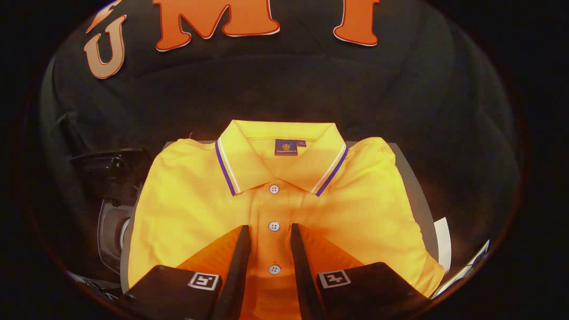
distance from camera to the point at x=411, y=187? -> approximately 0.224 metres
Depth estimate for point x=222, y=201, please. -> approximately 0.170 metres
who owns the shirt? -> Can't tell from the photo.
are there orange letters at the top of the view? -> Yes, there are several orange letters along the top.
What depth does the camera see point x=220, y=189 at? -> approximately 0.180 metres
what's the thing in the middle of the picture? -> It's a yellow polo shirt with a striped collar.
